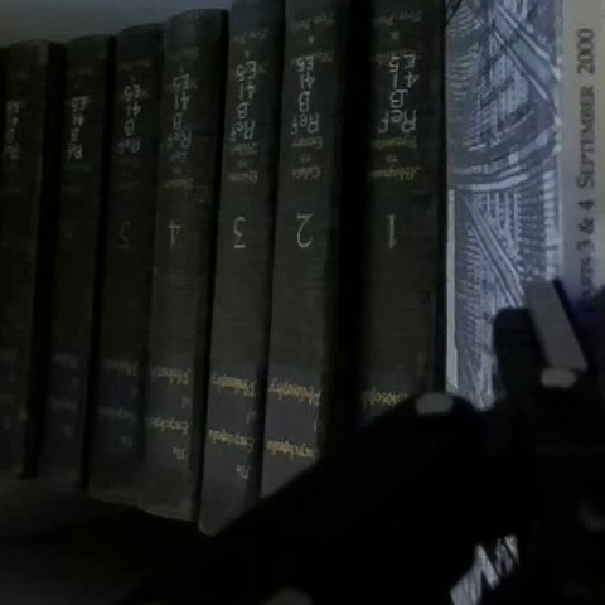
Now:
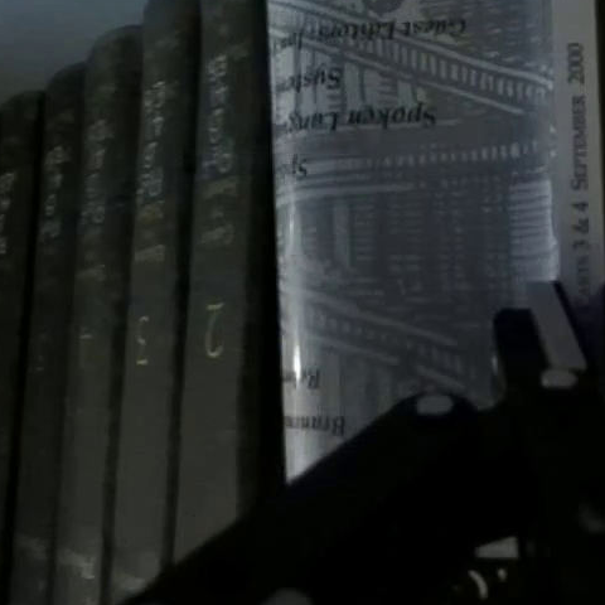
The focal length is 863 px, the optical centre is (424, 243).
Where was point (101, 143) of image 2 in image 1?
[186, 91]
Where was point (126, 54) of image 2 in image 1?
[209, 30]
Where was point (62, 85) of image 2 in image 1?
[138, 38]
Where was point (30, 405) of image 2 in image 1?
[114, 271]
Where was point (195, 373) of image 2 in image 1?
[286, 256]
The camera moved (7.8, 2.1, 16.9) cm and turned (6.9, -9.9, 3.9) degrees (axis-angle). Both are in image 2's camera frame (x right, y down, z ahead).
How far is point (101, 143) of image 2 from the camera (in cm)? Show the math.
Same point in image 1: (186, 91)
Lens distortion: small
Corrected for the turn = (186, 91) rotated by (-6.9, 9.9, -3.9) degrees = (337, 211)
Disparity in x = 337 − 101 = 236 px
Pixels from centre = 337 − 424 = -87 px
Depth = (focal length × move right − pixels from centre × move ahead) / disparity = (863 × 7.8 − (-87) × 16.9) / 236 = (6731.4 − (-1470.3)) / 236 = 8201.7 / 236 = 34.8 cm
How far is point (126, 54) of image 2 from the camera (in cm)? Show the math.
Same point in image 1: (209, 30)
Lens distortion: small
Corrected for the turn = (209, 30) rotated by (-6.9, 9.9, -3.9) degrees = (355, 151)
Disparity in x = 355 − 126 = 229 px
Pixels from centre = 355 − 424 = -69 px
Depth = (focal length × move right − pixels from centre × move ahead) / disparity = (863 × 7.8 − (-69) × 16.9) / 229 = (6731.4 − (-1166.1)) / 229 = 7897.5 / 229 = 34.5 cm
